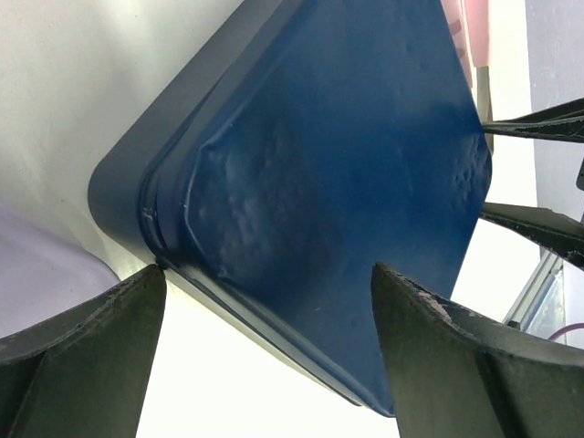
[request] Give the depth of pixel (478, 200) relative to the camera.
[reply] Roughly 9.9 inches.
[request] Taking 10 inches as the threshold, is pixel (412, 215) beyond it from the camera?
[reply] No.
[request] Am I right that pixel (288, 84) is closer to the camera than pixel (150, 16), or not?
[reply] Yes.
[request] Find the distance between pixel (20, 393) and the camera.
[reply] Roughly 2.3 inches.
